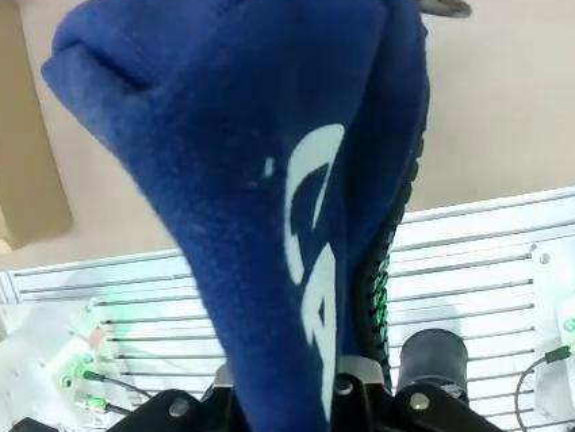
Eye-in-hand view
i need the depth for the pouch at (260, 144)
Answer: Maybe 6.1 centimeters.
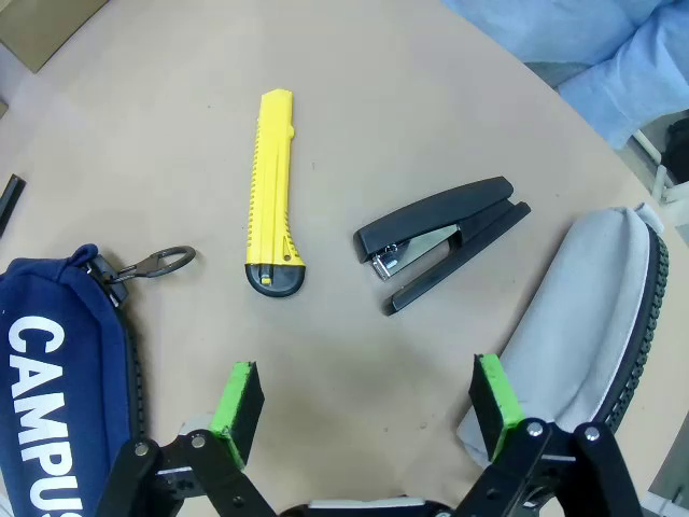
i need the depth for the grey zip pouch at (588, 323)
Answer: Maybe 22.2 centimeters.
